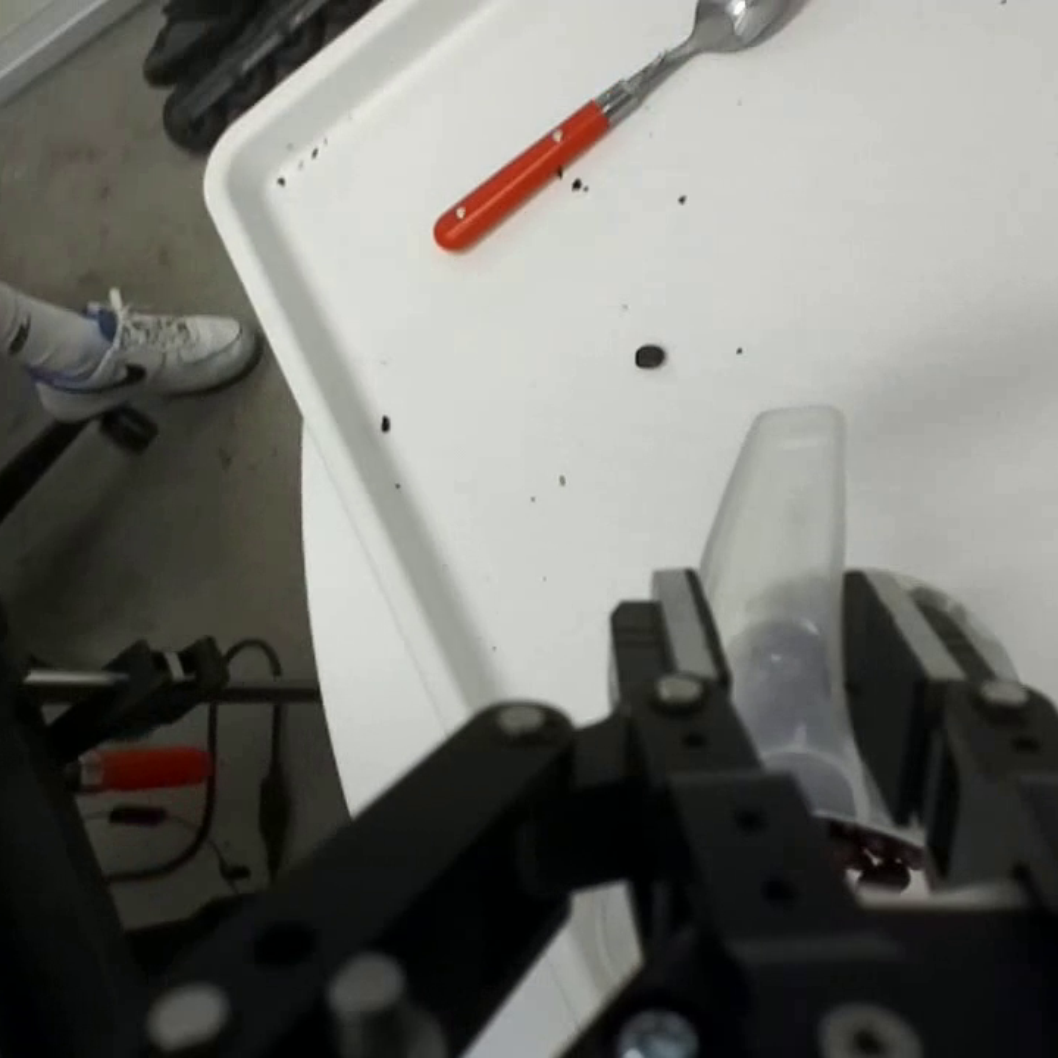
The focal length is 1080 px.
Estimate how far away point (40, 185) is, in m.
1.649
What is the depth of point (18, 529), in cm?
150.3
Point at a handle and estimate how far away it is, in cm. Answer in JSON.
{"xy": [463, 225], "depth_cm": 44.5}
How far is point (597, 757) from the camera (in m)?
0.125
